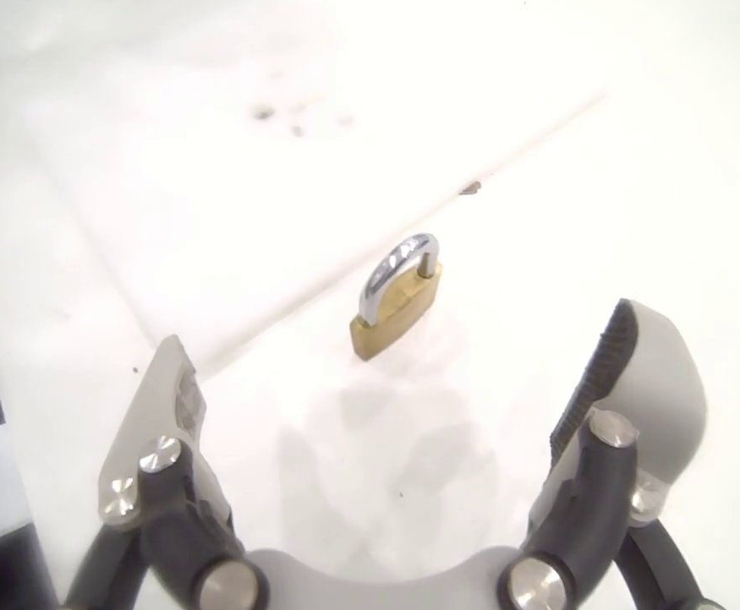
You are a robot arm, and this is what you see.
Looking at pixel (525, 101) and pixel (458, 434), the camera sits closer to pixel (458, 434).
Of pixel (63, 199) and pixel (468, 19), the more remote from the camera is pixel (468, 19).
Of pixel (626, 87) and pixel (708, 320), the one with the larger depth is pixel (626, 87).
